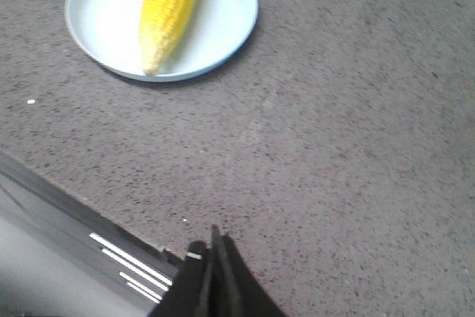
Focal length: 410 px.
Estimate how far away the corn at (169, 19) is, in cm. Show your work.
Real span: about 4.5 cm
Edge pixels: (140, 11), (188, 25)
Span in the image = sqrt((188 - 140)^2 + (25 - 11)^2) = 50 px
Distance = focal length * real span / span in the image = 410 * 4.5 / 50 = 36.9 cm
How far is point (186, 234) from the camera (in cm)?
31.4
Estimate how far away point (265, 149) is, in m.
0.351
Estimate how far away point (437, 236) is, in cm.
31.8
